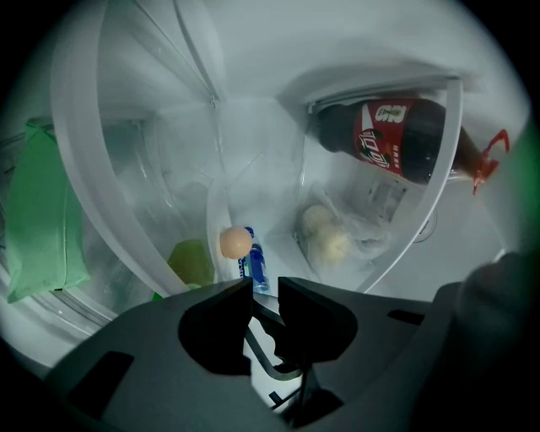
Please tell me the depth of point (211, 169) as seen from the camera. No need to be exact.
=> Somewhere near 266 millimeters.
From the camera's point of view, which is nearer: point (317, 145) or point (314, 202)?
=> Point (317, 145) is the nearer one.
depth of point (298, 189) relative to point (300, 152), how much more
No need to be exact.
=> Around 62 millimeters, I think.
